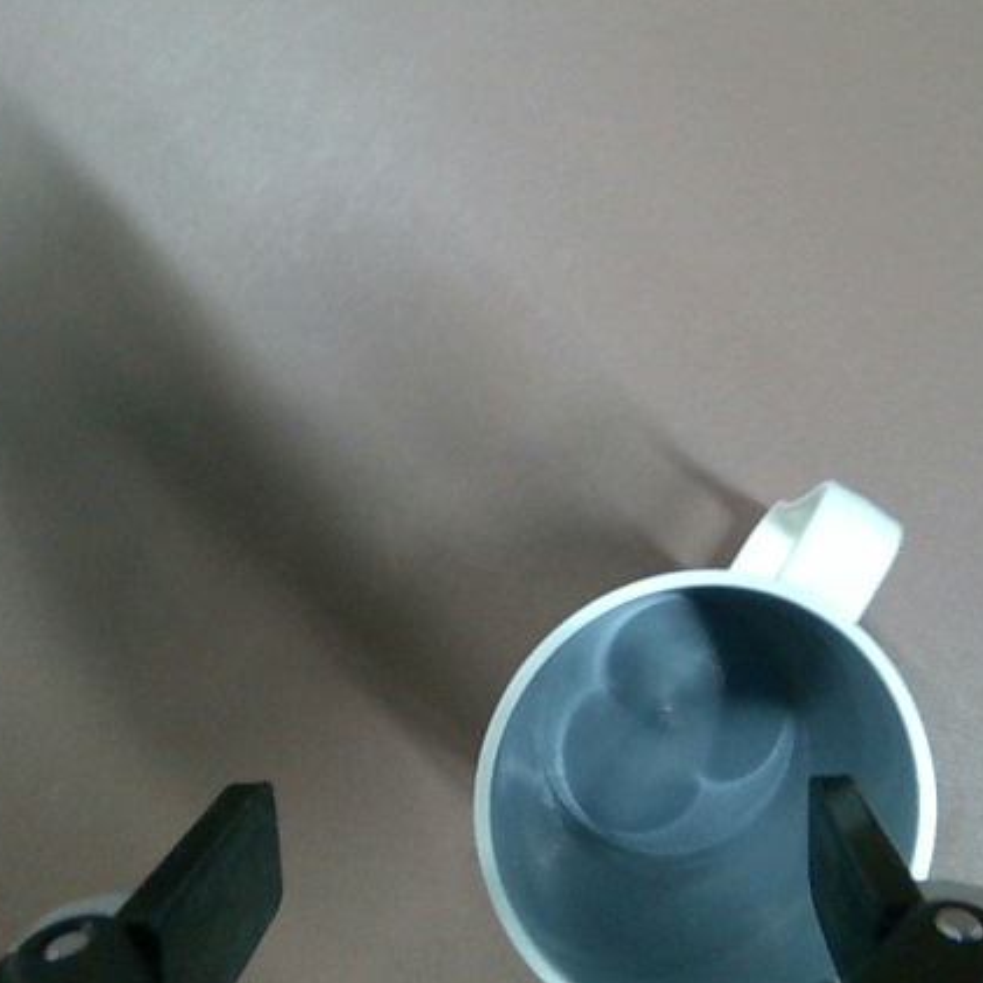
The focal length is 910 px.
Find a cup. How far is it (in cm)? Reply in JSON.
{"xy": [659, 734], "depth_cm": 24.2}
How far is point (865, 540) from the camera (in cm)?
19.3
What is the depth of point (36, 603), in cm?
25.7
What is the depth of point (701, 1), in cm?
28.2
